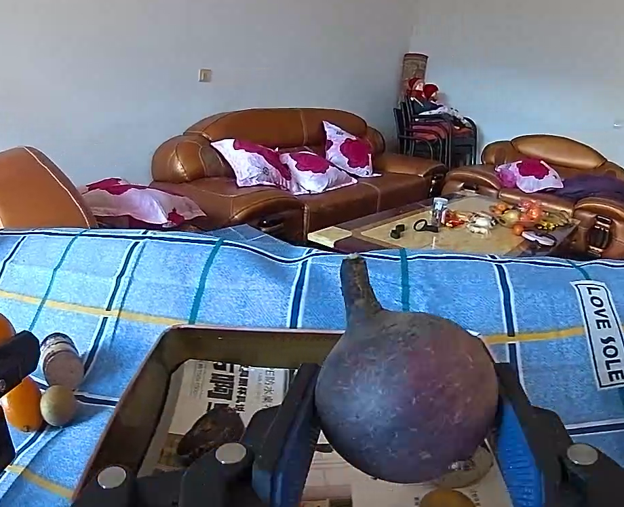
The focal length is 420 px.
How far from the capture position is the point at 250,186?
2139 millimetres

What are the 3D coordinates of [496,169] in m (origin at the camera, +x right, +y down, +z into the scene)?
(1.486, -0.704, 3.121)

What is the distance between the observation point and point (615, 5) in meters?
2.630

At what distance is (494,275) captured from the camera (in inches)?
11.83

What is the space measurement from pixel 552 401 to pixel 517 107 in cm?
404.2

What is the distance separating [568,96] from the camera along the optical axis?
317.8 centimetres

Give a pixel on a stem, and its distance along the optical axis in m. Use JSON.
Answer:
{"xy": [359, 292], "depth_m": 0.114}

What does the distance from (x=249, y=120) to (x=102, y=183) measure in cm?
126.0

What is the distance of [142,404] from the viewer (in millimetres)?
205

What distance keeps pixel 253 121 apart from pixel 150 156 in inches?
28.36

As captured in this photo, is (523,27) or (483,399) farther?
(523,27)

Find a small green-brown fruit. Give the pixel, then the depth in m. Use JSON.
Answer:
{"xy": [57, 404], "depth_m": 0.214}

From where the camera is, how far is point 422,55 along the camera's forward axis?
13.189ft

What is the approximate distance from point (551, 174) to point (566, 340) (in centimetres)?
313.2

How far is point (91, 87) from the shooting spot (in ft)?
6.566

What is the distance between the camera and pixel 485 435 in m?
0.087

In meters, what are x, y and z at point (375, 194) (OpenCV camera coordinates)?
(0.394, -0.373, 2.595)

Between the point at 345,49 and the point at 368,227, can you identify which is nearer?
the point at 368,227
